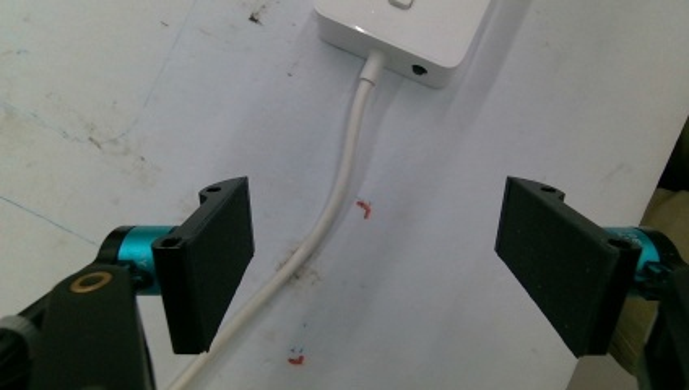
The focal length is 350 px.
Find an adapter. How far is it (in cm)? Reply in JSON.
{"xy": [421, 30], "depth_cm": 18.3}
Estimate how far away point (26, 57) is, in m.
0.225
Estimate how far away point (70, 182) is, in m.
0.219
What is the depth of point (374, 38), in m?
0.184
